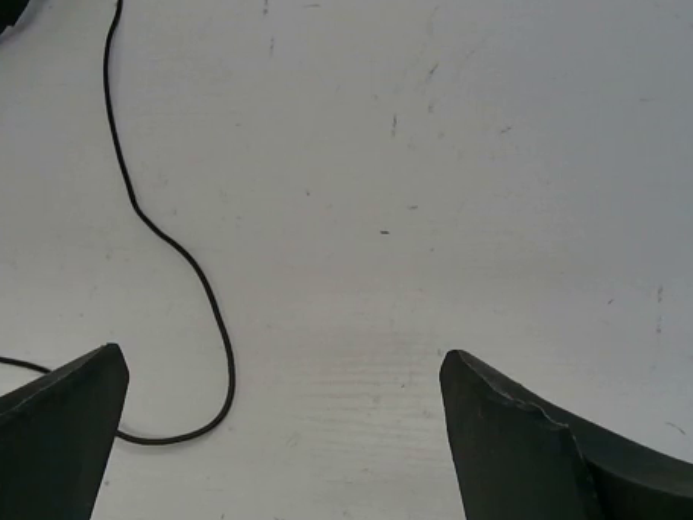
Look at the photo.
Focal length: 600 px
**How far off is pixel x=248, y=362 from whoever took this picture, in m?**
approx. 0.314 m

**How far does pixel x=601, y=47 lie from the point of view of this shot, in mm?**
approx. 357 mm

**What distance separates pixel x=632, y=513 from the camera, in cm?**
approx. 6.8 cm

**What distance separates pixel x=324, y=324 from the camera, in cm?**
approx. 31.6 cm

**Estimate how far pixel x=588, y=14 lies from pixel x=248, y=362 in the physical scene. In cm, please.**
approx. 28.3 cm

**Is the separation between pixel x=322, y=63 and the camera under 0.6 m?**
yes

